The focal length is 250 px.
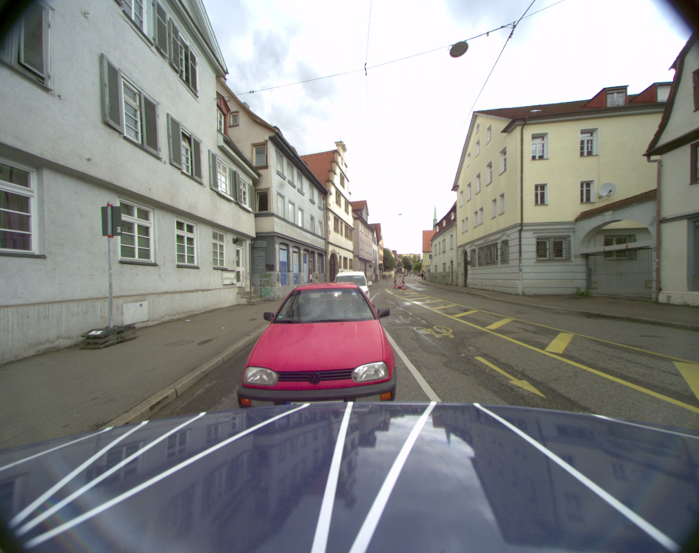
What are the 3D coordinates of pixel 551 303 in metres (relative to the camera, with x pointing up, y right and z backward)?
(-1.05, 8.69, -10.60)

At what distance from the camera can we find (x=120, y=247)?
641 centimetres

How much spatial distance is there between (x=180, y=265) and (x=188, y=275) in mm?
454

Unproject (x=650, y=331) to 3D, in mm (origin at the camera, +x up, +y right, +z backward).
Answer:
(-1329, 7683, -6290)

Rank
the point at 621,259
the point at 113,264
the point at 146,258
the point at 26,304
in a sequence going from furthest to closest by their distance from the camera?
the point at 621,259
the point at 146,258
the point at 113,264
the point at 26,304

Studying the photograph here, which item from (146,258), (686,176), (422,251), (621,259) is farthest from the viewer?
(422,251)

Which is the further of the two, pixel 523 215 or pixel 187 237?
pixel 523 215

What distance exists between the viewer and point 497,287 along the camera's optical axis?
1668 cm

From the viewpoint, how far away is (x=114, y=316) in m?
5.98

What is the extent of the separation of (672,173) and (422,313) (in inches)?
417

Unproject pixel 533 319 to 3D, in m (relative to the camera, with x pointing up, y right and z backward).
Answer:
(-1.27, 5.71, -7.68)

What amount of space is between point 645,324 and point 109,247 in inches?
563

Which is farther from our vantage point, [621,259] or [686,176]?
[621,259]

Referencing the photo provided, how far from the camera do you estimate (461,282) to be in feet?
65.2

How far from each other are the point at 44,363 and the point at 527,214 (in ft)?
71.5

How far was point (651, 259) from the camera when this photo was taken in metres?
9.77

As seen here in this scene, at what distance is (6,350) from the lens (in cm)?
413

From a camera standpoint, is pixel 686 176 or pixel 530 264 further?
pixel 530 264

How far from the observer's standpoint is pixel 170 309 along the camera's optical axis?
9436 millimetres

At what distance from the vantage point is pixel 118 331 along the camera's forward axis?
6.04 m

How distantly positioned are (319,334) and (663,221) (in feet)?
46.0

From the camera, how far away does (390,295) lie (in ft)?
50.4

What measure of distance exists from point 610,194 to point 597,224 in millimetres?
1358
